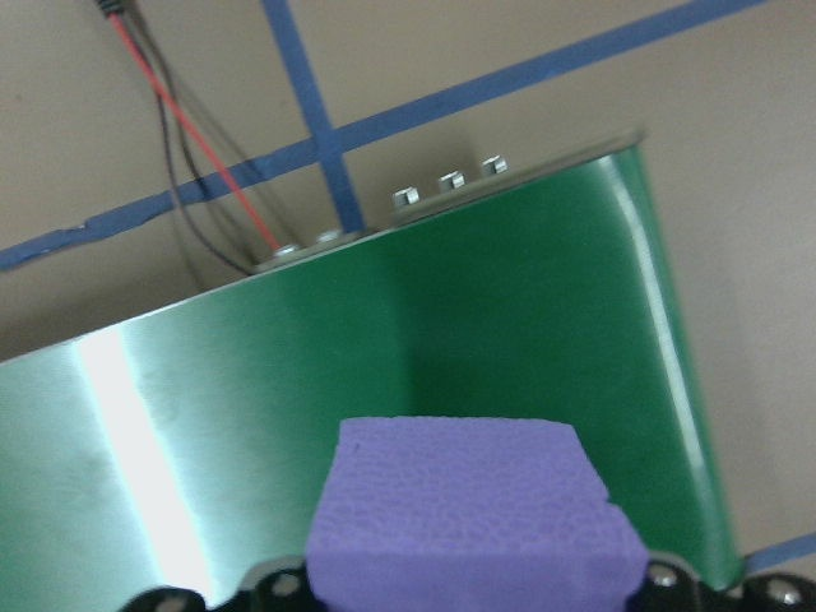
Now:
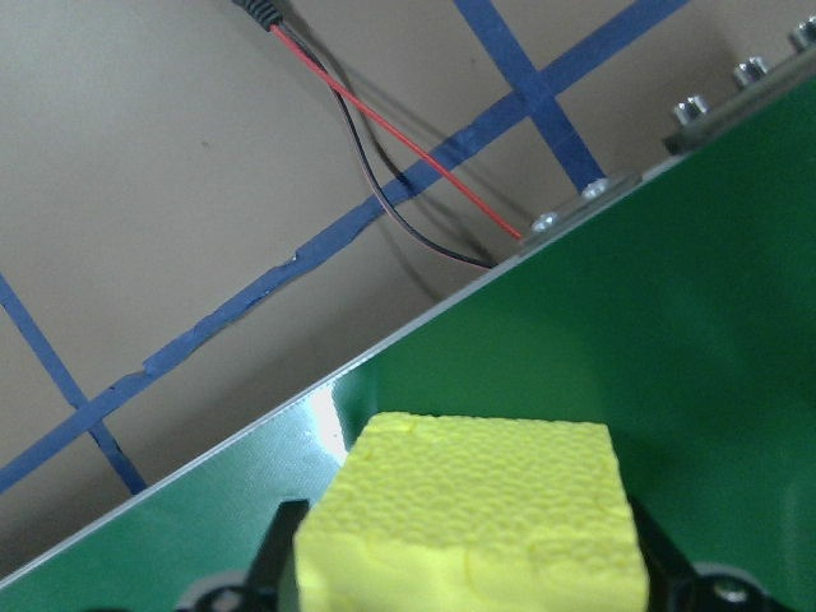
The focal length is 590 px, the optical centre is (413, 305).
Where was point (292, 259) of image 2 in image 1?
[80, 226]
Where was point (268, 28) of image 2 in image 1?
[107, 15]
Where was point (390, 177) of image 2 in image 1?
[189, 179]
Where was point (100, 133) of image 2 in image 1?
out of view
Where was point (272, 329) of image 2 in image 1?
[43, 286]
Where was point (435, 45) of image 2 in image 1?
[254, 80]
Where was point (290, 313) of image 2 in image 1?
[65, 275]
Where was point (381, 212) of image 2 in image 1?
[173, 206]
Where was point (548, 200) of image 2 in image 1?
[320, 235]
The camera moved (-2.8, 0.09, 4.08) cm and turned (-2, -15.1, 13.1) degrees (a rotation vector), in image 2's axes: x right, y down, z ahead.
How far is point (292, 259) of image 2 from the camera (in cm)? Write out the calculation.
Same point in image 1: (80, 226)
Lens distortion: small
With the camera's turn undone = (80, 226) rotated by (2, 15.1, -13.1) degrees = (250, 268)
Disparity in x = 250 - 292 = -42 px
Pixels from centre = 250 - 413 = -163 px
Depth = (focal length × move right - pixels from centre × move ahead) / disparity = (590 × (-2.8) - (-163) × 4.08) / (-42) = (-1652 - (-665.04)) / (-42) = -986.96 / (-42) = 23.5 cm
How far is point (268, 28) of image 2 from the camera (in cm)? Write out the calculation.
Same point in image 1: (107, 15)
Lens distortion: small
With the camera's turn undone = (107, 15) rotated by (2, 15.1, -13.1) degrees = (227, 75)
Disparity in y = 75 - 28 = 47 px
Pixels from centre = 75 - 305 = -230 px
Depth = (focal length × move down - pixels from centre × move ahead) / disparity = (590 × 0.09 - (-230) × 4.08) / 47 = (53.1 - (-938.4)) / 47 = 991.5 / 47 = 21.1 cm
